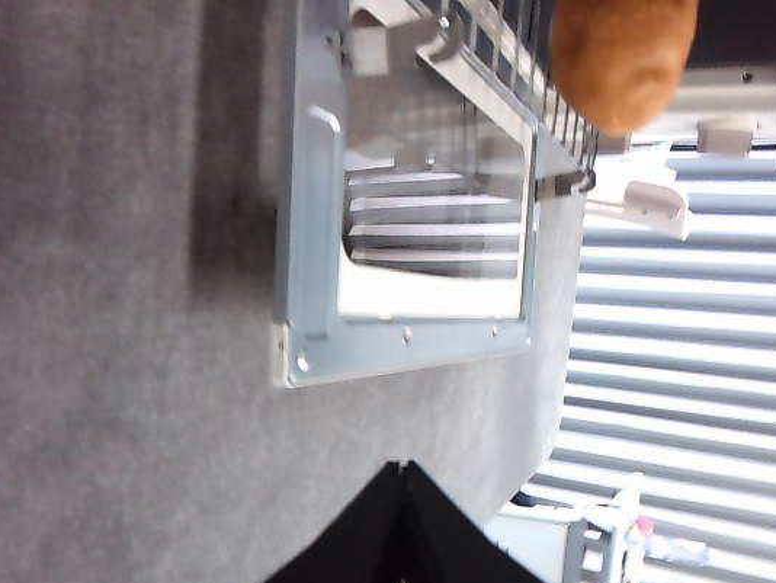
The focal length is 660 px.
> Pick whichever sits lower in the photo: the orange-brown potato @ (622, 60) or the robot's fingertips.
The robot's fingertips.
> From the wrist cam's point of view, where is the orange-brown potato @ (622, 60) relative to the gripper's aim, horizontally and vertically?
Right by 9 cm, then up by 9 cm.
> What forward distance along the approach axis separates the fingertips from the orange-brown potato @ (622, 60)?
About 18 cm.
